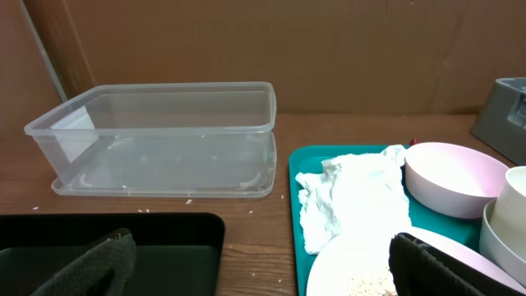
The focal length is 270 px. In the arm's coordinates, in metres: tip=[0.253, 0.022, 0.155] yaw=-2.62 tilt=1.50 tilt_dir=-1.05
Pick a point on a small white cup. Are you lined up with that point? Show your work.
Small white cup: at (508, 217)
Spot straight below the gripper: below the image
Offset right in the image ≈ 0.222 m
Offset up in the image ≈ 0.112 m
Image right, in the arm's axes = (cos(yaw), sin(yaw)) = (cos(-2.62), sin(-2.62)) = (-0.867, -0.498)
Image up, in the arm's axes = (-sin(yaw), cos(yaw)) = (0.498, -0.867)
Move = offset right × image right + offset up × image up = 0.222 × (-0.867, -0.498) + 0.112 × (0.498, -0.867) = (-0.137, -0.208) m
New position = tip + move = (0.253, 0.022) + (-0.137, -0.208) = (0.116, -0.186) m
Distance to move = √((-0.137)² + (-0.208)²) = 0.249 m
Lined up (within 0.02 m)? 0.249 ≥ 0.02, so no
